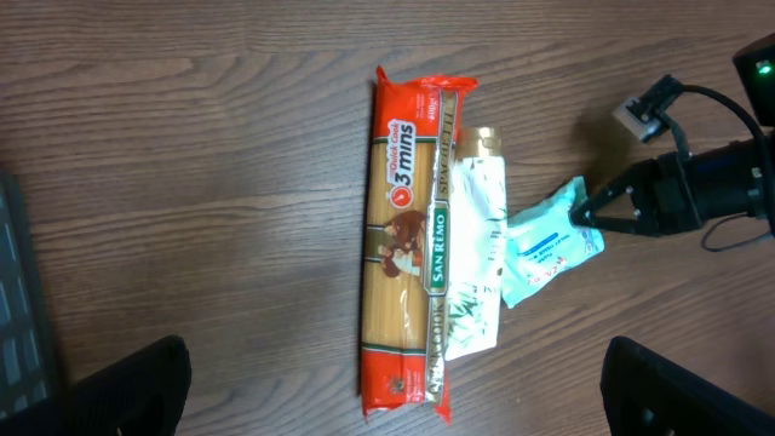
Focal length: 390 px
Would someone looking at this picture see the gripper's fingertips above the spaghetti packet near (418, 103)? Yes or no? no
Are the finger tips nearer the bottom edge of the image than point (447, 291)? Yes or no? yes
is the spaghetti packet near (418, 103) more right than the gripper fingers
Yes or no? yes
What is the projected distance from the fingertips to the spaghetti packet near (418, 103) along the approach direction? 272 mm
